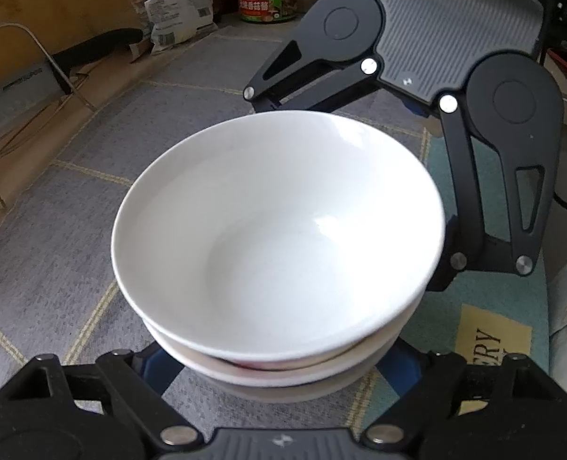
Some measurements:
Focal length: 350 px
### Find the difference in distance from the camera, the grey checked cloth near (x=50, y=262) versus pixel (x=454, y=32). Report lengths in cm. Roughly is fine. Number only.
9

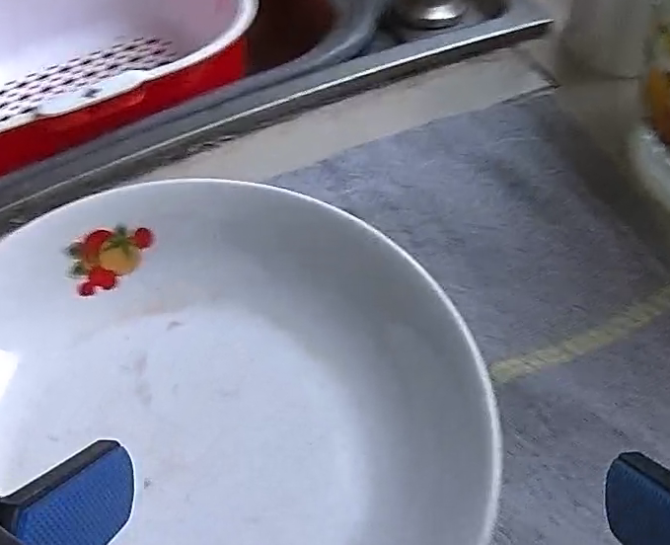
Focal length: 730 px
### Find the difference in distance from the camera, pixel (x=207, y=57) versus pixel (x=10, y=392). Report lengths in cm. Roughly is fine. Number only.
12

